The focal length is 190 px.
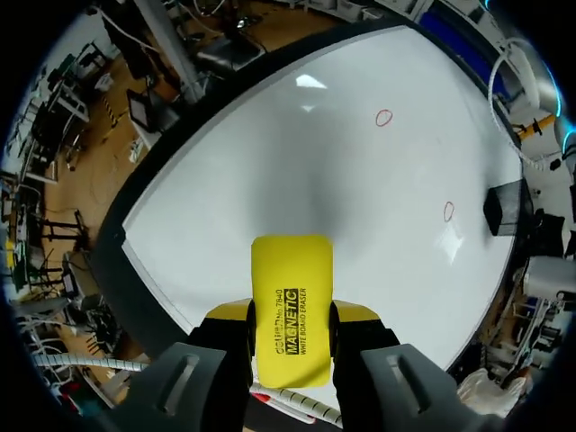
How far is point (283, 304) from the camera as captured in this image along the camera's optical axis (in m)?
0.092

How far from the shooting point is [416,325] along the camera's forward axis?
7.58 inches

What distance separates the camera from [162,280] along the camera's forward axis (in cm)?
18.7

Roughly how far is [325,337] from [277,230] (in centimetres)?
12.6

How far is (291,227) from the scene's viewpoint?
0.197 m

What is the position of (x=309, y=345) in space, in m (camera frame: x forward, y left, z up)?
(0.085, -0.009, -0.066)

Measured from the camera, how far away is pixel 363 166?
0.673 feet

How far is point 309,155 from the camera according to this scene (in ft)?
0.669

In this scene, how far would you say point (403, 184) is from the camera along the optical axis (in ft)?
0.674

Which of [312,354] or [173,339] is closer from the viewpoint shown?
[312,354]

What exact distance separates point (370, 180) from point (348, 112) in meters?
0.096

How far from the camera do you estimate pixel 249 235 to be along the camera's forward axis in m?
0.195

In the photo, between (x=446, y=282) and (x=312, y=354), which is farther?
(x=446, y=282)

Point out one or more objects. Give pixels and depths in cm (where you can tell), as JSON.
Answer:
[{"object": "thin red-and-white marker", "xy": [292, 411]}, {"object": "holder", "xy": [506, 206]}, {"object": "eraser", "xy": [291, 269], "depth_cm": 9.8}]

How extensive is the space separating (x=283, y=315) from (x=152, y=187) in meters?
0.227

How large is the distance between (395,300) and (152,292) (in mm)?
310

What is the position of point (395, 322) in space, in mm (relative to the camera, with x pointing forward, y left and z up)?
(192, -132, -132)

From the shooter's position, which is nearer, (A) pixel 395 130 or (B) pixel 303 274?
(B) pixel 303 274
